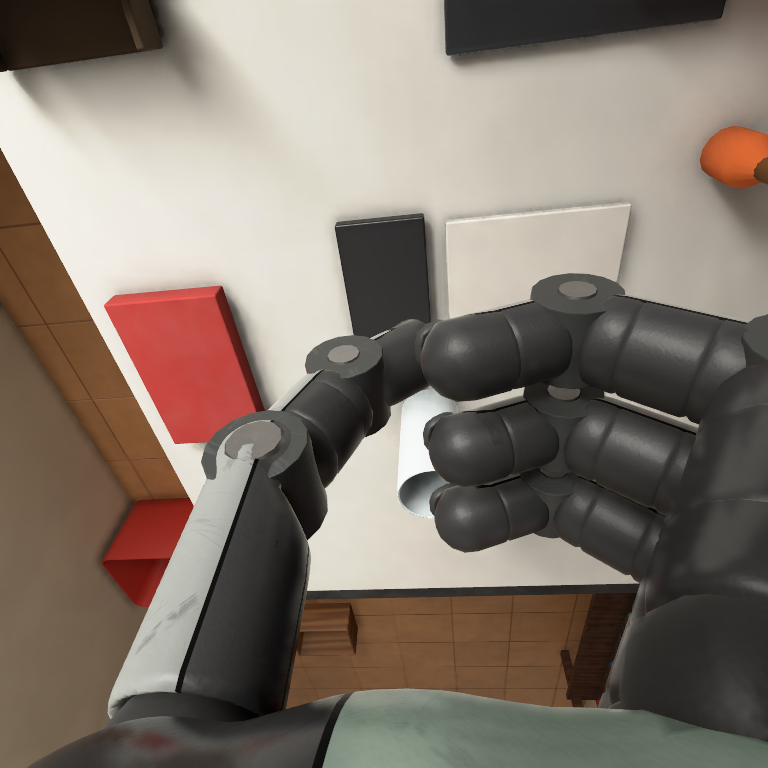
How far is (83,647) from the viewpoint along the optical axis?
1.689 meters

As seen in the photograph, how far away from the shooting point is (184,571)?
0.236 feet

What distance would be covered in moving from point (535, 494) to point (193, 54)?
0.391 m

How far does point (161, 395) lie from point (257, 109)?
299 mm

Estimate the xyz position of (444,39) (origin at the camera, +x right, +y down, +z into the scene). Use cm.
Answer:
(4.2, -23.9, 33.3)

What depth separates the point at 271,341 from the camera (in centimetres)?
48.8

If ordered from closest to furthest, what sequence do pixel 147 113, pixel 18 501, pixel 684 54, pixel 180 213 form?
pixel 684 54 → pixel 147 113 → pixel 180 213 → pixel 18 501

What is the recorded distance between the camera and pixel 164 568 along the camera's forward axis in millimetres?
2099

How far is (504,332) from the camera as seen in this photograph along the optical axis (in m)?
0.081

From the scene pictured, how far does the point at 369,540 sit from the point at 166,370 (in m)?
0.366

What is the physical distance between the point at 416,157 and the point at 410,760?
404mm

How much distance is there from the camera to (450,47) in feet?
1.079

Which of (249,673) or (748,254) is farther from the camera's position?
(748,254)

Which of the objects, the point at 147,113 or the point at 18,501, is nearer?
the point at 147,113

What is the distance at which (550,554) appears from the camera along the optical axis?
68.5 cm

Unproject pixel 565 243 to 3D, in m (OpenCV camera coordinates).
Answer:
(0.154, -0.119, 0.407)

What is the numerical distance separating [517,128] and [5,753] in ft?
6.550

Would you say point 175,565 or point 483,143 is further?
point 483,143

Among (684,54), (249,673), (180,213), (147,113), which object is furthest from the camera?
(180,213)

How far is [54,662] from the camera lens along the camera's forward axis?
61.48 inches

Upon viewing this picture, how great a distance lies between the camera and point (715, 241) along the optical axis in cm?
40.8

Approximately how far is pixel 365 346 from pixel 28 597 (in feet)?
6.135

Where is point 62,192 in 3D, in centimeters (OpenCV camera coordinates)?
(-27.3, -16.3, 40.7)
